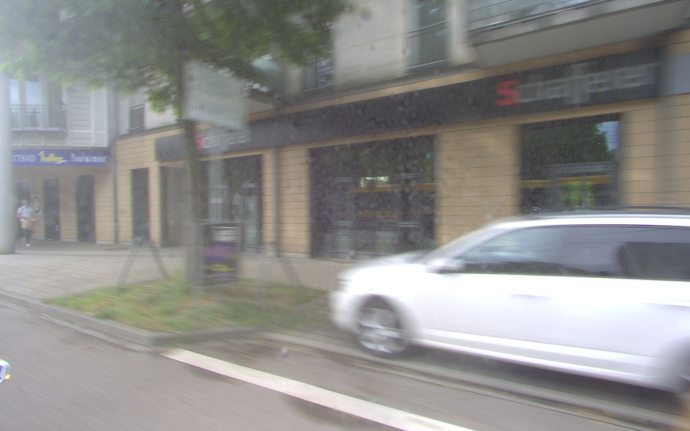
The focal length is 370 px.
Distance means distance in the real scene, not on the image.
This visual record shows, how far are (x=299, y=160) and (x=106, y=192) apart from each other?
1049 cm

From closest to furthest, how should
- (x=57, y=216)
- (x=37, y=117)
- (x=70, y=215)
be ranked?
(x=37, y=117)
(x=70, y=215)
(x=57, y=216)

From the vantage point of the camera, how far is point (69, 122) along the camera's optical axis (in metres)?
14.8

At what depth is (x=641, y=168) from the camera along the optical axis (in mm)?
6632

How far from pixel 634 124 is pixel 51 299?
1034 centimetres

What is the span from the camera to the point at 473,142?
26.5 feet

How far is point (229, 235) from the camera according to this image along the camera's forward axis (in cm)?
535

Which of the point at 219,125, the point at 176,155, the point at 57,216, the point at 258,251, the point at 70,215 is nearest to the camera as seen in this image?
the point at 219,125

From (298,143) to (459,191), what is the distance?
4.65 meters

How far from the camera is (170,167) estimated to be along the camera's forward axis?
14290 mm

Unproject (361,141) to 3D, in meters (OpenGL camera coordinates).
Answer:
(0.42, 1.80, -9.47)

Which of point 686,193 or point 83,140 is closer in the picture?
point 686,193

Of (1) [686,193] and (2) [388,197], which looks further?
(2) [388,197]

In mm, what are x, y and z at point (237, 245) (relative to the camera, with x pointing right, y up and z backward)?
(-1573, -423, -5414)

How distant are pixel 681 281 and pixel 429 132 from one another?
6.27 meters

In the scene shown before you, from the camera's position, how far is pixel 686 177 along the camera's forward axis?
20.9 feet

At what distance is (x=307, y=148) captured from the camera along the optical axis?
34.0 ft

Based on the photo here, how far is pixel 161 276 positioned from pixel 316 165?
16.1 feet

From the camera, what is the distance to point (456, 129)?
8.27 m

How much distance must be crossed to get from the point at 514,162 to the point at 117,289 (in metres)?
7.72

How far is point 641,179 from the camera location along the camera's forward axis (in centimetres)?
665

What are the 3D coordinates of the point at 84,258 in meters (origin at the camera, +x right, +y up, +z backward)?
(-7.75, -1.24, -11.01)
